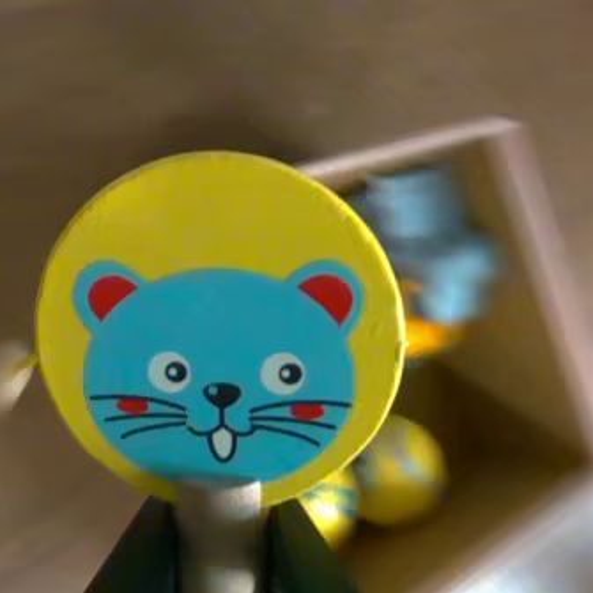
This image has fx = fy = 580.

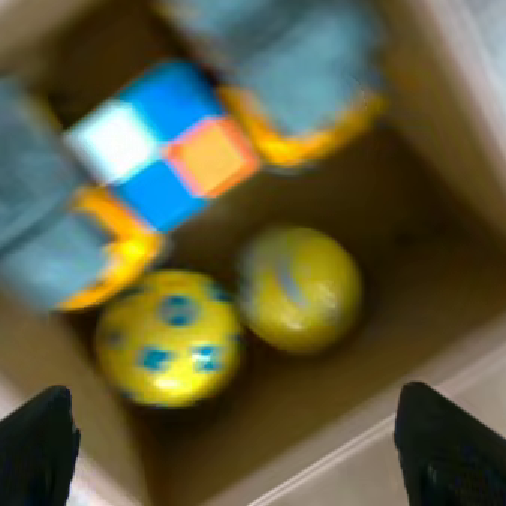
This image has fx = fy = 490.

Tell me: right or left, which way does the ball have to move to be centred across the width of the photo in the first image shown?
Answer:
Left
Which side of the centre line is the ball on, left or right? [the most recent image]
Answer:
Left
